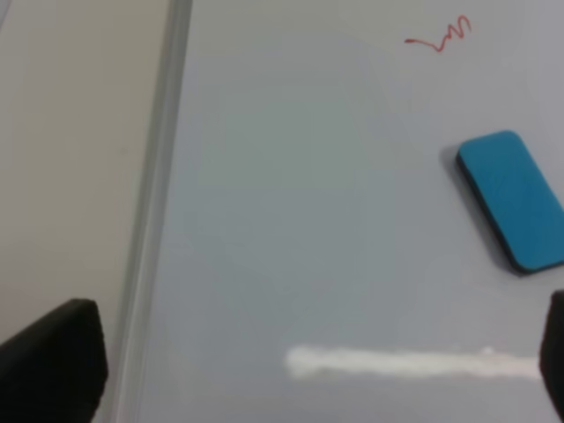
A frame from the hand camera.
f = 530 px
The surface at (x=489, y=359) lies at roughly 13.7 inches from the camera.
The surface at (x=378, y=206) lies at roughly 15.9 inches from the camera.
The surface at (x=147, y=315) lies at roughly 14.5 inches from the camera.
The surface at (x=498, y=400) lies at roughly 13.2 inches from the camera.
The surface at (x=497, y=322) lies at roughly 14.2 inches from the camera.
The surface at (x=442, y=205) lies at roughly 15.8 inches from the camera.
